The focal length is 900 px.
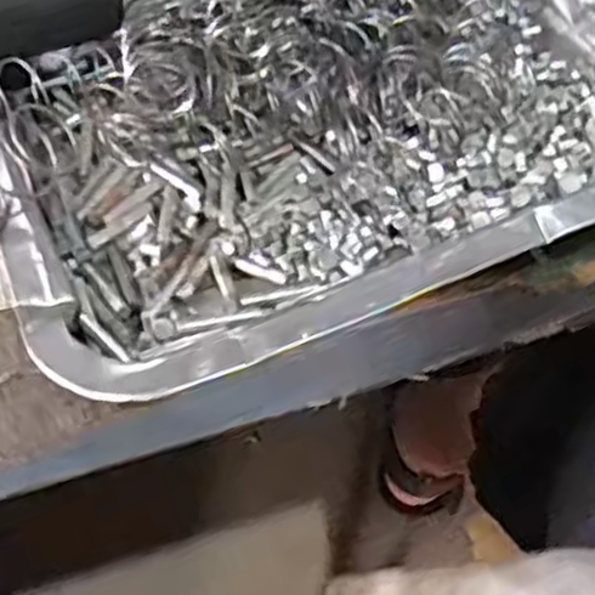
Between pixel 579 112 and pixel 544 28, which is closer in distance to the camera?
pixel 579 112

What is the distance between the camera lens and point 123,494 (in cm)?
85.5

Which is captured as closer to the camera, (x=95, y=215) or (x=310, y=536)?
(x=95, y=215)

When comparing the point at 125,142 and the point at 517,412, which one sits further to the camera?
the point at 517,412

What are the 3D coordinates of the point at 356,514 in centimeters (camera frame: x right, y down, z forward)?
(5.7, 21.0, 86.7)

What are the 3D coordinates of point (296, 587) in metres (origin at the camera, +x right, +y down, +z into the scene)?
(0.000, 0.277, 0.856)

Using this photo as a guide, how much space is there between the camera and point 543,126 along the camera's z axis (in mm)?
340

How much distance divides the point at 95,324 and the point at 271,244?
0.224 ft

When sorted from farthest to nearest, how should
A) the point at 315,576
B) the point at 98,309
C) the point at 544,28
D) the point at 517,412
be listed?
the point at 315,576
the point at 517,412
the point at 544,28
the point at 98,309

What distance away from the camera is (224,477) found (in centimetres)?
85.9

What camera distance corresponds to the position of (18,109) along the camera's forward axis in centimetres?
33.2

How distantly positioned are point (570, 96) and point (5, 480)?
0.839 ft

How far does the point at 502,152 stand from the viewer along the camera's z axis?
335 millimetres

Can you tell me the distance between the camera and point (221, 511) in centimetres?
86.1

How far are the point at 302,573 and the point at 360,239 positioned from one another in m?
0.612

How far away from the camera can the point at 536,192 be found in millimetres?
315

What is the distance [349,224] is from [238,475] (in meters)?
0.578

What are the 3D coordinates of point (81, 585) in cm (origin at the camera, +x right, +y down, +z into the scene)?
(-19.6, 26.3, 82.6)

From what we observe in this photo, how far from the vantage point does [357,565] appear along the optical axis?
2.830ft

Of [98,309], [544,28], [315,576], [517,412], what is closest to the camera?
[98,309]

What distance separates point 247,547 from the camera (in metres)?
0.859

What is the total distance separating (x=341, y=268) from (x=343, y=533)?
1.984 feet

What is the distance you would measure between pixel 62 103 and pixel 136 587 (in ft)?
1.929
